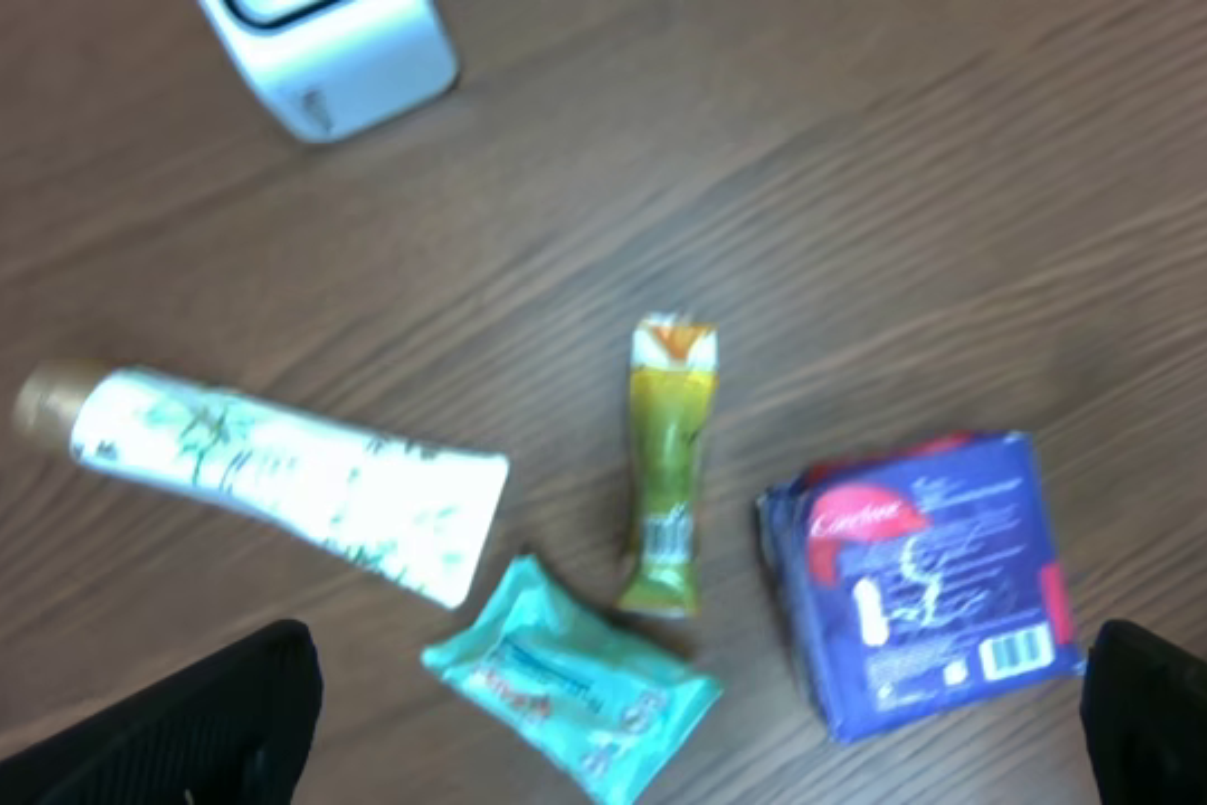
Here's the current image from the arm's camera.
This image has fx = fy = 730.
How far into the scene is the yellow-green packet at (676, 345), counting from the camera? About 0.33 m
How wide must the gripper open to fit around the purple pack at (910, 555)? About 0.13 m
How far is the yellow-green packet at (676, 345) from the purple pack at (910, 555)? About 0.14 m
